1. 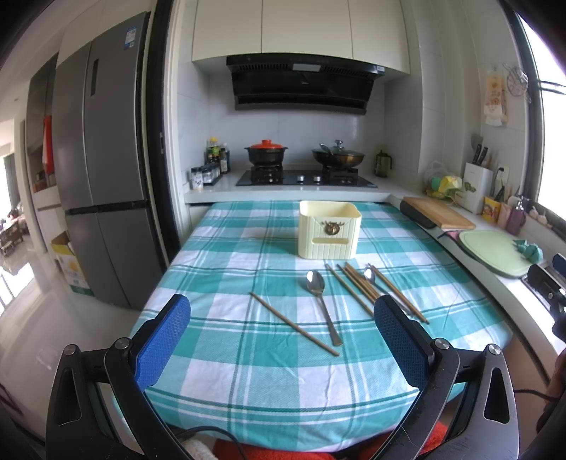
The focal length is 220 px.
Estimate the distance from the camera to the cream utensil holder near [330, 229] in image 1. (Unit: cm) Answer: Approximately 54.9 centimetres
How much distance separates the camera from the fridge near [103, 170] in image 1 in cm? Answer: Approximately 84.2 centimetres
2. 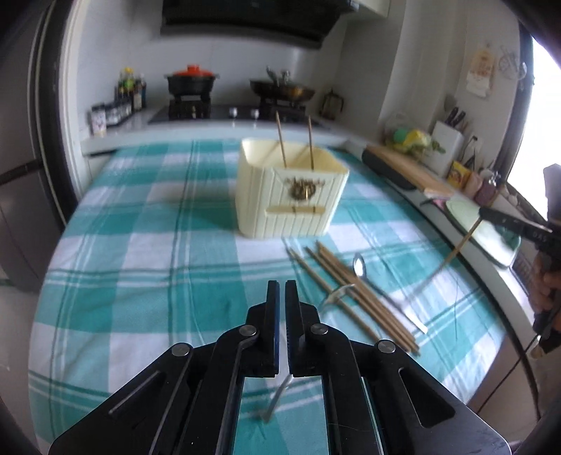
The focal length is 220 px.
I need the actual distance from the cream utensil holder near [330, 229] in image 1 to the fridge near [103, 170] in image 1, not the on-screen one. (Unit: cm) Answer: Approximately 116.4 centimetres
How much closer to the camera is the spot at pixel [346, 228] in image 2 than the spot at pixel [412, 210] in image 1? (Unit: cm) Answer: 38.4 centimetres
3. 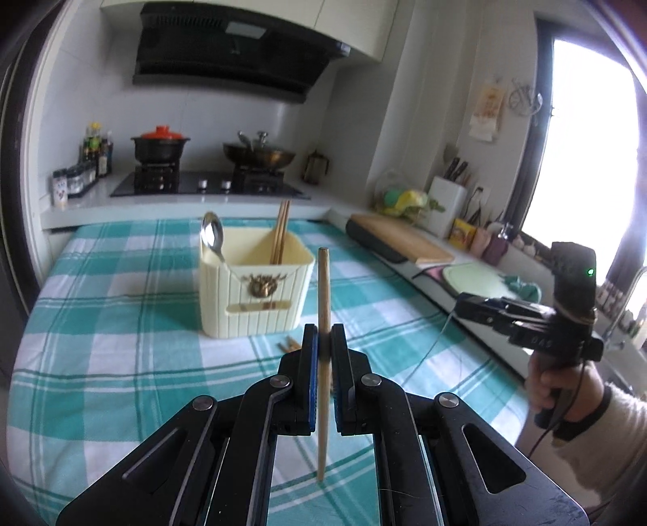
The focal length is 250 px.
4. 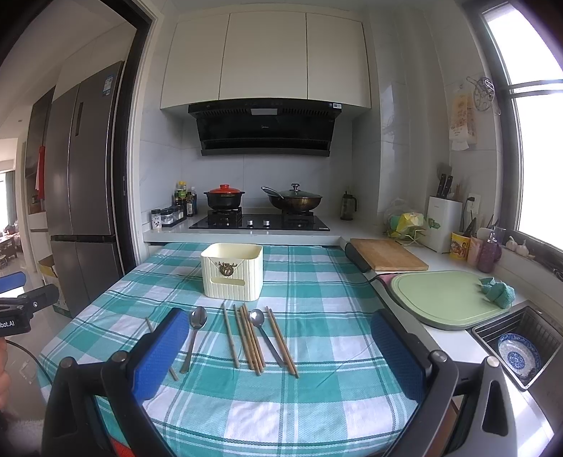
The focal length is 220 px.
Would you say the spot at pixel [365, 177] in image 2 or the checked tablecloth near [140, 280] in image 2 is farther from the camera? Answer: The spot at pixel [365, 177] in image 2
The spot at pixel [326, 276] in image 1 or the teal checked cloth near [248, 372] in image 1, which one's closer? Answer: The teal checked cloth near [248, 372] in image 1
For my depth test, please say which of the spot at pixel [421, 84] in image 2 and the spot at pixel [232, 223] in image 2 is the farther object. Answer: The spot at pixel [421, 84] in image 2
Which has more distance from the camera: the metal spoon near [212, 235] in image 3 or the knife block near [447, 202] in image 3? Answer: The knife block
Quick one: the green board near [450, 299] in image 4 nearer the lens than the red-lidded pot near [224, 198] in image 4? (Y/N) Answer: Y
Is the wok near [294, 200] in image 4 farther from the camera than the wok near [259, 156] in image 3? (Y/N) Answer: Y
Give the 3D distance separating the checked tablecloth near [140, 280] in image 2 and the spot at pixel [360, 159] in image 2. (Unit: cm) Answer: Approximately 81.0 centimetres
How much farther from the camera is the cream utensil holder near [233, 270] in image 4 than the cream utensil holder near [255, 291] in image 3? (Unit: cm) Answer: 23.5 centimetres
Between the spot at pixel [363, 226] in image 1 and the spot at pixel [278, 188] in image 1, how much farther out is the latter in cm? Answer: Approximately 25.4 centimetres
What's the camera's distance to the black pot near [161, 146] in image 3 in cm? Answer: Approximately 68.8 centimetres
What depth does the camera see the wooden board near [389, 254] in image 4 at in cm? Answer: Approximately 74.9 centimetres
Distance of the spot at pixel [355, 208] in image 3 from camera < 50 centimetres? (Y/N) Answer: N
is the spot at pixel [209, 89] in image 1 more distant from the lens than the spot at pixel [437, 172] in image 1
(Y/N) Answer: Y
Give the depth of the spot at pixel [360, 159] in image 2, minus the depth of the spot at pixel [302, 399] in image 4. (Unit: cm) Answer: 49.5 centimetres
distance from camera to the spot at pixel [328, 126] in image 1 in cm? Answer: Approximately 139.5 centimetres
